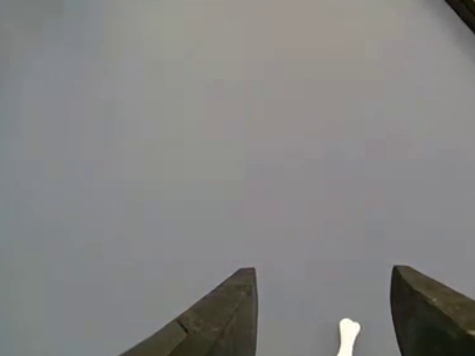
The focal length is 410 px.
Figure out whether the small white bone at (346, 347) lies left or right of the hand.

right

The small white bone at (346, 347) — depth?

7.0 in

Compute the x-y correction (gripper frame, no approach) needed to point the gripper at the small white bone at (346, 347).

right: 0.7 in / down: 2.2 in

